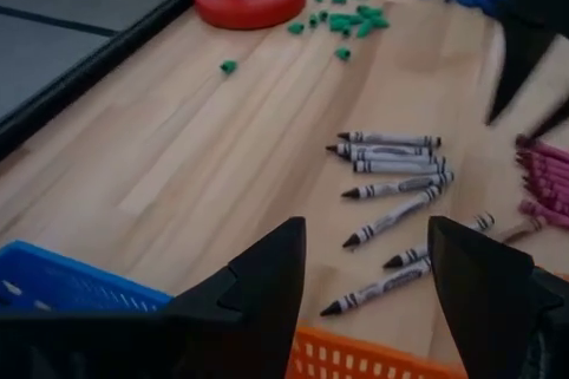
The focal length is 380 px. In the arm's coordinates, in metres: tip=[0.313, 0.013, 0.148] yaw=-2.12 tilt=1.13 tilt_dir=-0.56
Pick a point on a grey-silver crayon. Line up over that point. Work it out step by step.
Grey-silver crayon: at (377, 167)
Where the gripper would land: (358, 357)
Offset right in the image ≈ 0.024 m
Offset up in the image ≈ 0.166 m
Image right, in the arm's axes = (cos(yaw), sin(yaw)) = (cos(-2.12), sin(-2.12)) = (-0.522, -0.853)
Image up, in the arm's axes = (-sin(yaw), cos(yaw)) = (0.853, -0.522)
Move = offset right × image right + offset up × image up = 0.024 × (-0.522, -0.853) + 0.166 × (0.853, -0.522) = (0.129, -0.107) m
Target = tip + move = (0.313, 0.013) + (0.129, -0.107) = (0.442, -0.094) m
Distance to move = √(0.129² + (-0.107)²) = 0.168 m
Already lined up (within 0.02 m)? 0.168 ≥ 0.02, so no
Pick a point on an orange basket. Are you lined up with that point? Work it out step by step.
Orange basket: at (329, 355)
Where the gripper would land: (358, 357)
Offset right in the image ≈ -0.013 m
Offset up in the image ≈ 0.005 m
Image right, in the arm's axes = (cos(yaw), sin(yaw)) = (cos(-2.12), sin(-2.12)) = (-0.522, -0.853)
Image up, in the arm's axes = (-sin(yaw), cos(yaw)) = (0.853, -0.522)
Move = offset right × image right + offset up × image up = -0.013 × (-0.522, -0.853) + 0.005 × (0.853, -0.522) = (0.011, 0.008) m
Target = tip + move = (0.313, 0.013) + (0.011, 0.008) = (0.324, 0.021) m
Distance to move = √(0.011² + 0.008²) = 0.014 m
Lined up (within 0.02 m)? 0.014 < 0.02, so yes
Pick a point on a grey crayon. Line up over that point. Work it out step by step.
Grey crayon: at (381, 224)
Where the gripper would land: (358, 357)
Offset right in the image ≈ 0.024 m
Offset up in the image ≈ 0.108 m
Image right, in the arm's axes = (cos(yaw), sin(yaw)) = (cos(-2.12), sin(-2.12)) = (-0.522, -0.853)
Image up, in the arm's axes = (-sin(yaw), cos(yaw)) = (0.853, -0.522)
Move = offset right × image right + offset up × image up = 0.024 × (-0.522, -0.853) + 0.108 × (0.853, -0.522) = (0.080, -0.077) m
Target = tip + move = (0.313, 0.013) + (0.080, -0.077) = (0.393, -0.064) m
Distance to move = √(0.080² + (-0.077)²) = 0.111 m
Already lined up (within 0.02 m)? 0.111 ≥ 0.02, so no
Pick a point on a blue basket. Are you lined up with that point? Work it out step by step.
Blue basket: at (27, 279)
Where the gripper would land: (358, 357)
Offset right in the image ≈ -0.190 m
Offset up in the image ≈ 0.048 m
Image right, in the arm's axes = (cos(yaw), sin(yaw)) = (cos(-2.12), sin(-2.12)) = (-0.522, -0.853)
Image up, in the arm's axes = (-sin(yaw), cos(yaw)) = (0.853, -0.522)
Move = offset right × image right + offset up × image up = -0.190 × (-0.522, -0.853) + 0.048 × (0.853, -0.522) = (0.140, 0.137) m
Target = tip + move = (0.313, 0.013) + (0.140, 0.137) = (0.453, 0.150) m
Distance to move = √(0.140² + 0.137²) = 0.196 m
Lined up (within 0.02 m)? 0.196 ≥ 0.02, so no
